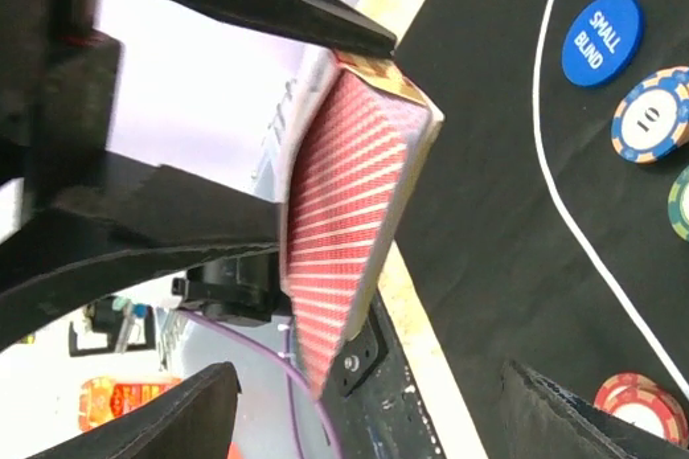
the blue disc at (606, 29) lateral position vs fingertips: 12.9 cm right
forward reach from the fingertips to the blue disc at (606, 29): 23.2 cm
